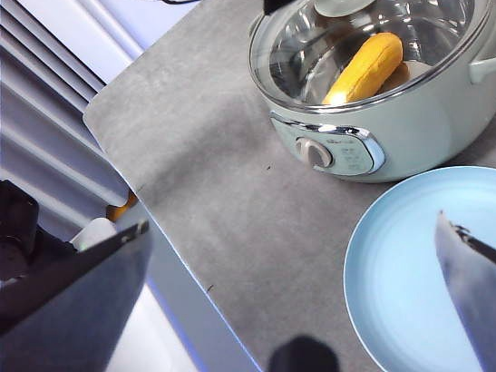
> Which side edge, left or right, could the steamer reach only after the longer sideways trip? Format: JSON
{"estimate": "left"}
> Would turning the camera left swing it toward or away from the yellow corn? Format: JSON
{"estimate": "away from"}
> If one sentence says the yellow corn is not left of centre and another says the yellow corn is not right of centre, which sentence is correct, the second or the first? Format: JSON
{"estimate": "the first"}
